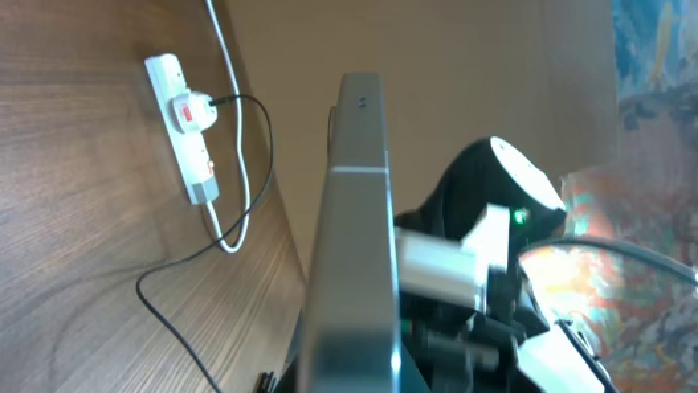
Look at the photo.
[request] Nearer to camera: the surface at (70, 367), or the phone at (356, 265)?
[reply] The phone at (356, 265)
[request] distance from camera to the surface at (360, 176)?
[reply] 8.9 cm
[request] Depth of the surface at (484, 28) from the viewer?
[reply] 89.0 cm
